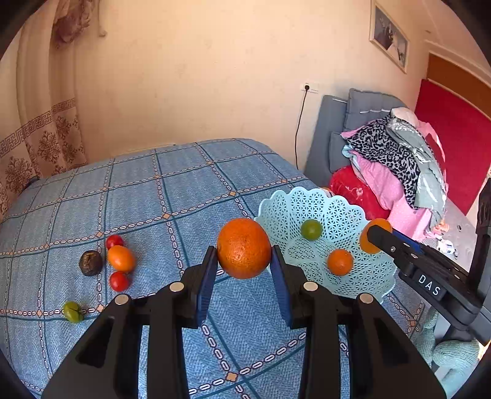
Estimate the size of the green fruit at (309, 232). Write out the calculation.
Actual size ≈ 3.2 cm
Opposite edges: (306, 239), (316, 220)
Size in the image = sqrt((316 - 306)^2 + (239 - 220)^2) = 21 px
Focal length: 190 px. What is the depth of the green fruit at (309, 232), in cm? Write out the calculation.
Depth = focal length * actual size / size in the image = 190 * 3.2 / 21 = 29.0 cm
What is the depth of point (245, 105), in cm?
109.8
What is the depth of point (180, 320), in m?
0.064
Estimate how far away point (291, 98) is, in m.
1.185
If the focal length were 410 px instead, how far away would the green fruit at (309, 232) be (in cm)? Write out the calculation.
Depth = focal length * actual size / size in the image = 410 * 3.2 / 21 = 62.5 cm
